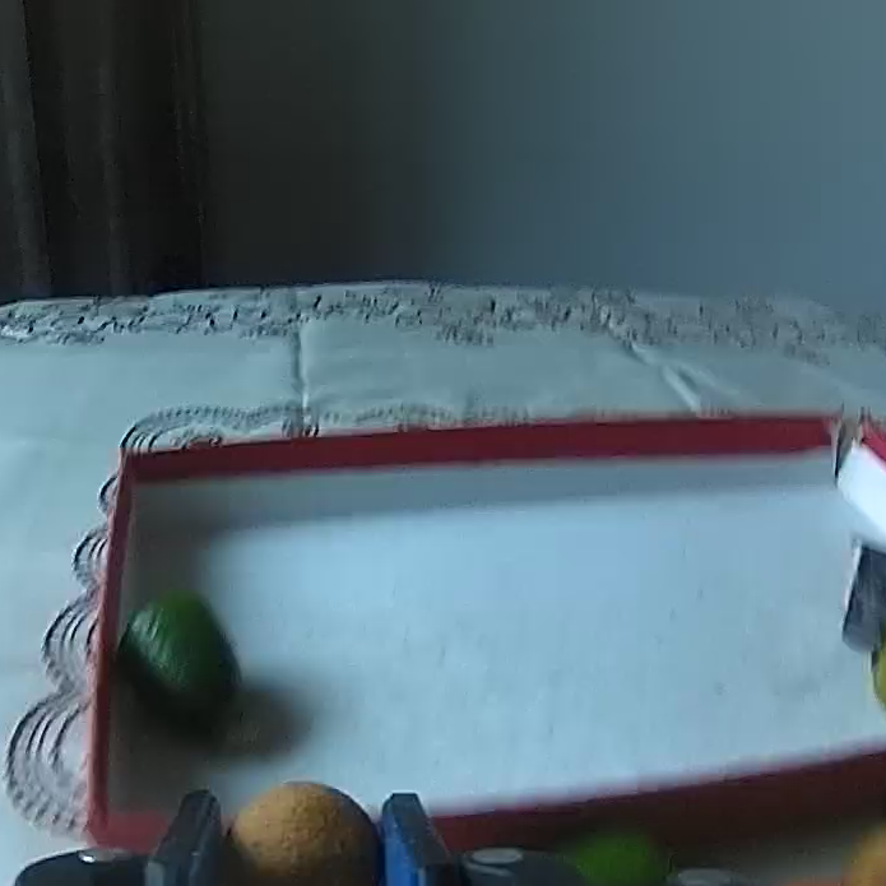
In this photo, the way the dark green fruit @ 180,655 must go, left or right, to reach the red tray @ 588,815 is right.
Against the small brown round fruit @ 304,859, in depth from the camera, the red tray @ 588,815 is farther.
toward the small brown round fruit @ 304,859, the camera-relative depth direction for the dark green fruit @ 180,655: closer
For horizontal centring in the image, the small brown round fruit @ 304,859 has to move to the right.
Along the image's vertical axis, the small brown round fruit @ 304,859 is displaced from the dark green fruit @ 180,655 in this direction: down.
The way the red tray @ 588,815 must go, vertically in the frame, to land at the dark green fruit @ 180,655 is up.
